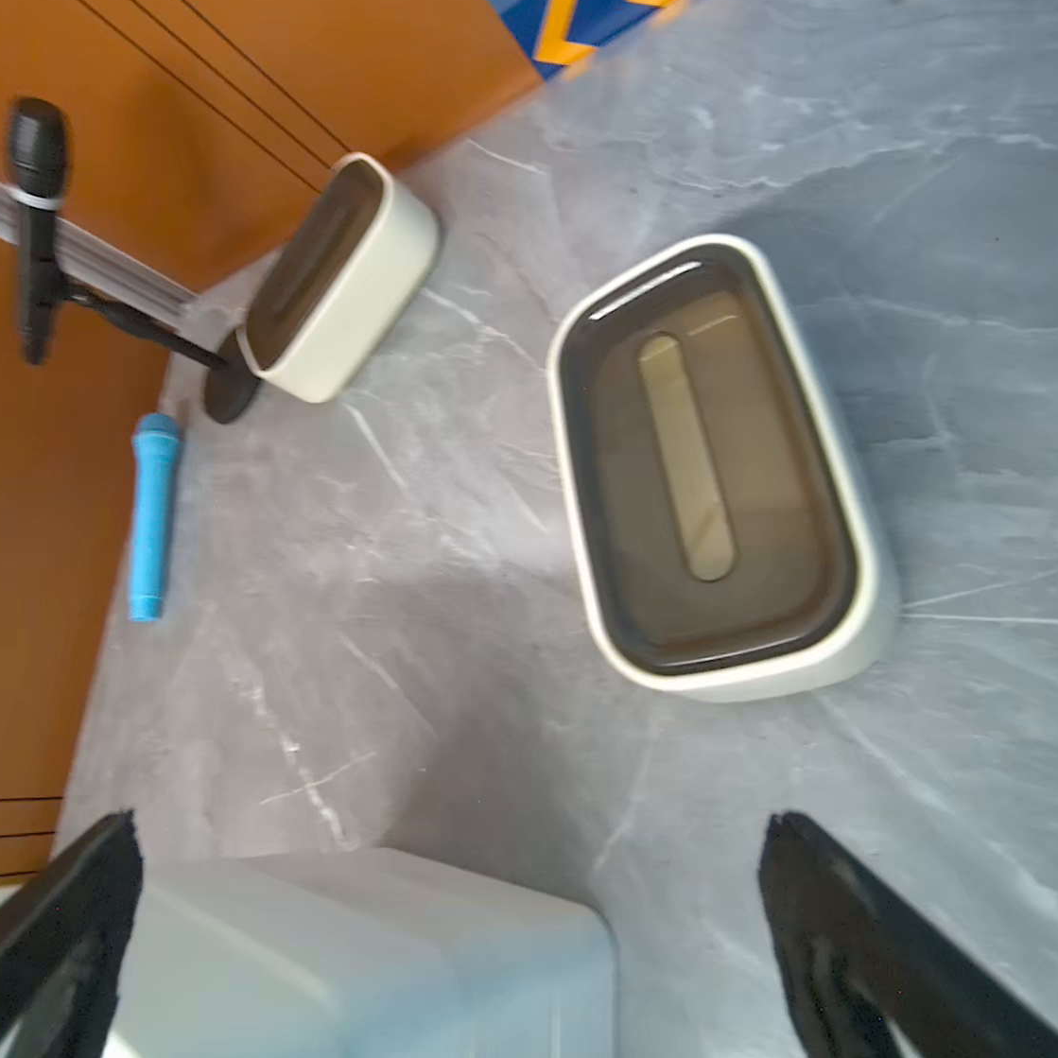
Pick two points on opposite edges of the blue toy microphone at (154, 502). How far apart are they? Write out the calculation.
Real span ≈ 23.3 cm
Edge pixels: (151, 621), (157, 414)
Span in pixels = sqrt((157 - 151)^2 + (621 - 414)^2) = 207 px
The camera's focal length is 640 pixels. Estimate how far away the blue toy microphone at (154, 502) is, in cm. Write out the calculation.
Distance = focal length * real span / span in pixels = 640 * 23.3 / 207 = 72.0 cm
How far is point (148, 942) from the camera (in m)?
0.221
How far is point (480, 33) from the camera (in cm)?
53.9
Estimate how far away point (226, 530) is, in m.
0.668
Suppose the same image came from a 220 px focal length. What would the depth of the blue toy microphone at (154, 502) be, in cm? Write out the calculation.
Distance = focal length * real span / span in pixels = 220 * 23.3 / 207 = 24.8 cm
